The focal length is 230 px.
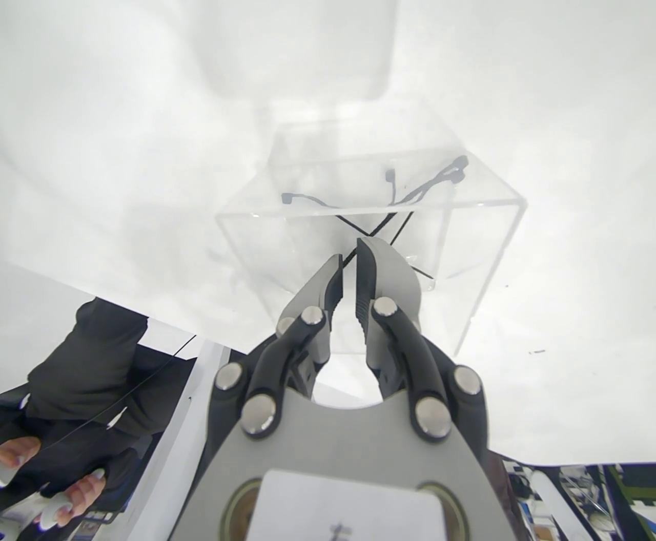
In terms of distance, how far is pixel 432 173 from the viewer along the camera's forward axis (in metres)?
0.101

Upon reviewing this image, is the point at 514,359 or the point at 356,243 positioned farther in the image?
the point at 514,359

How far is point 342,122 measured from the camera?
91mm

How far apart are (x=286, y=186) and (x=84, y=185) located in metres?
0.103

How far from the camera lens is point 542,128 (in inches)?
3.48

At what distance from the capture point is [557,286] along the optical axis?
14.2 centimetres

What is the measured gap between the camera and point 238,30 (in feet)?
0.247

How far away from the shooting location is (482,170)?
100 mm

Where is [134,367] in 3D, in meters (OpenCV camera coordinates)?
(-0.694, 0.371, 0.744)

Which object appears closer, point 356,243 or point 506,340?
point 356,243

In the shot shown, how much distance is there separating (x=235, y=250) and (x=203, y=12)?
102mm

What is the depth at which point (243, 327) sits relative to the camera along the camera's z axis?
0.195 metres

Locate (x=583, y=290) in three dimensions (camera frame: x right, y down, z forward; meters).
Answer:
(0.147, 0.023, 0.142)

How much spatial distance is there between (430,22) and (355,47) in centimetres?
2.4

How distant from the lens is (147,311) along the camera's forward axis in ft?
0.615

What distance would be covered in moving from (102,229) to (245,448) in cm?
15.5

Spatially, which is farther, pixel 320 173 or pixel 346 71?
pixel 320 173

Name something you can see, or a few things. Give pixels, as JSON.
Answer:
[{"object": "clear box", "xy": [484, 246]}, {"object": "black zip tie", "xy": [381, 225]}]
